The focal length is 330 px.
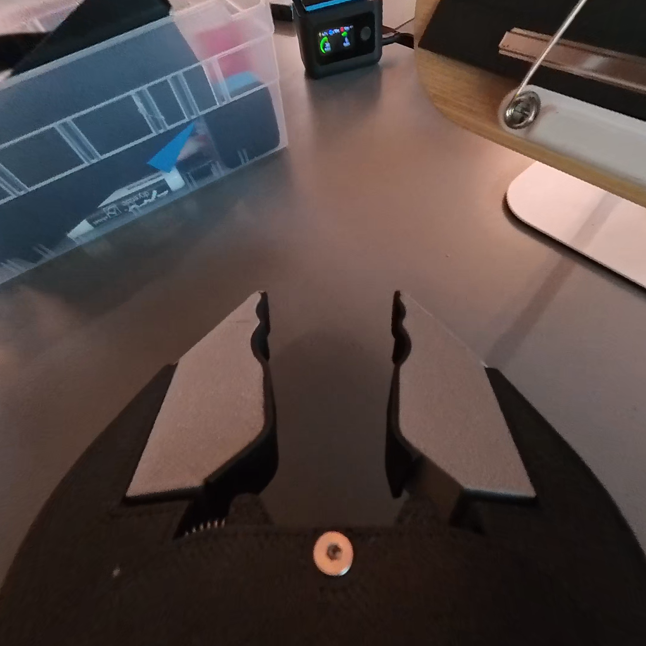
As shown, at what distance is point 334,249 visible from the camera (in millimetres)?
221

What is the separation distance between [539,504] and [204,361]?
0.08 m

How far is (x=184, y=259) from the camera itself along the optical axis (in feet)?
0.78

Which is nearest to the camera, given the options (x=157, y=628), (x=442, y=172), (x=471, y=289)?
(x=157, y=628)

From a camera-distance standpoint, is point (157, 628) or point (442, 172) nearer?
point (157, 628)

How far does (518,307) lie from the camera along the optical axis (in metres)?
0.18

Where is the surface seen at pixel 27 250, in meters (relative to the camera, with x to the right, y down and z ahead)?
(-0.206, -0.051, 0.239)

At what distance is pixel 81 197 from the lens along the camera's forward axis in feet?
0.76

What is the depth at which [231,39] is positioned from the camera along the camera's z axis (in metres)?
0.20

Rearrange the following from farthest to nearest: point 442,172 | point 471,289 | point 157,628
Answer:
point 442,172
point 471,289
point 157,628

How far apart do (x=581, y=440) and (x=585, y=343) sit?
50 mm

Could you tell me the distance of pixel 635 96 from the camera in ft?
0.35

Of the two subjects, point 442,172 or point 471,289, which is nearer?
point 471,289

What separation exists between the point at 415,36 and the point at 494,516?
194mm

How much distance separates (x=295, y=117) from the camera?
0.995 feet

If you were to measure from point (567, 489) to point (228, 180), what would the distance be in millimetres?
286

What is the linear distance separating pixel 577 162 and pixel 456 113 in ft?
0.20

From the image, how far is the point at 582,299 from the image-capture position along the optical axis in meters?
0.18

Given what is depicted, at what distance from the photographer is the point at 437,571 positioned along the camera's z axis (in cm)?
4.7

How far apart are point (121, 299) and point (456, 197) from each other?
9.37 inches

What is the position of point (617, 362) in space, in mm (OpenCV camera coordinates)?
(145, 19, 159)

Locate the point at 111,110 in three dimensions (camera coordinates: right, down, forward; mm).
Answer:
(-126, -128, 204)
